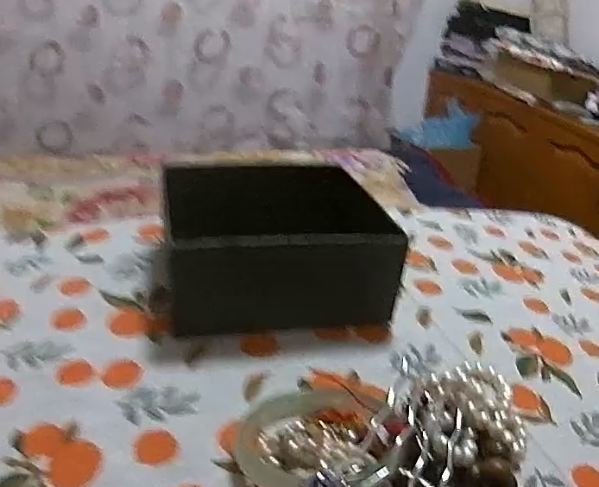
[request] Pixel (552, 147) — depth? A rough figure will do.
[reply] 1.6 meters
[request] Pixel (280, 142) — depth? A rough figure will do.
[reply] 2.3 meters
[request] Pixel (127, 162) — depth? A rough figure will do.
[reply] 1.4 meters
